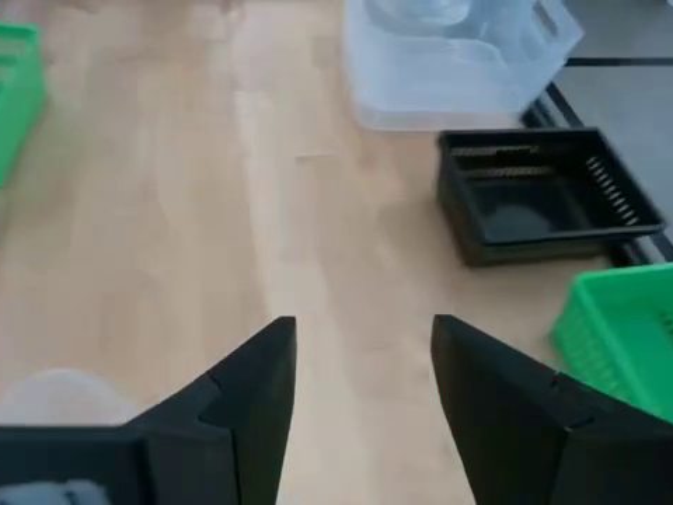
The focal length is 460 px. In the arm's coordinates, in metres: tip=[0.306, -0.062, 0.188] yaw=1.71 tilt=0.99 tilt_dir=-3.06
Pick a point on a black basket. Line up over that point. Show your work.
Black basket: pixel (543, 198)
Spot straight below the gripper: (305, 480)
Error right in the picture: about 0.209 m
Error up in the picture: about 0.234 m
Picture right, in the arm's axes = (cos(yaw), sin(yaw)) = (cos(1.71), sin(1.71)) = (-0.139, 0.990)
Picture up, in the arm's axes = (-sin(yaw), cos(yaw)) = (-0.990, -0.139)
Move = error right * picture right + error up * picture up = 0.209 * (-0.139, 0.990) + 0.234 * (-0.990, -0.139) = (-0.261, 0.174) m
Goal = tip + move = (0.306, -0.062) + (-0.261, 0.174) = (0.045, 0.112) m
Length of the move = sqrt((-0.261)^2 + 0.174^2) = 0.314 m
Lined up before moving (within 0.02 m)? 0.314 >= 0.02, so no
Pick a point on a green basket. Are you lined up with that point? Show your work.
Green basket: pixel (658, 328)
Spot straight below the gripper: (305, 480)
Error right in the picture: about 0.262 m
Error up in the picture: about 0.108 m
Picture right, in the arm's axes = (cos(yaw), sin(yaw)) = (cos(1.71), sin(1.71)) = (-0.139, 0.990)
Picture up, in the arm's axes = (-sin(yaw), cos(yaw)) = (-0.990, -0.139)
Move = error right * picture right + error up * picture up = 0.262 * (-0.139, 0.990) + 0.108 * (-0.990, -0.139) = (-0.143, 0.244) m
Goal = tip + move = (0.306, -0.062) + (-0.143, 0.244) = (0.163, 0.182) m
Length of the move = sqrt((-0.143)^2 + 0.244^2) = 0.283 m
Lined up (within 0.02 m)? 0.283 >= 0.02, so no
